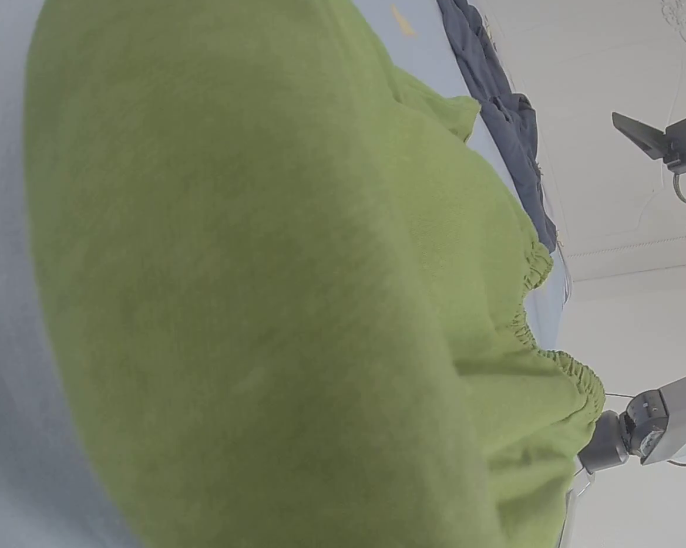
* **distance camera to point [492, 149]:** 35.5 centimetres
* **camera distance point [568, 110] minus point [440, 256]:** 52.5 centimetres
* **front-most of point [408, 148], point [421, 58]:** point [408, 148]
* **point [427, 149] distance to camera:** 12.2 centimetres
